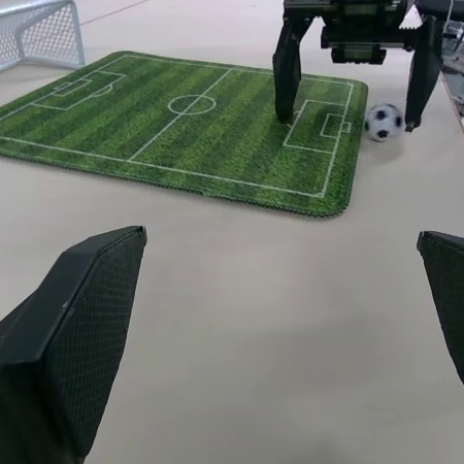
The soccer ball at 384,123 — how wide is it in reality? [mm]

22 millimetres

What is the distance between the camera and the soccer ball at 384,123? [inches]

9.7 inches

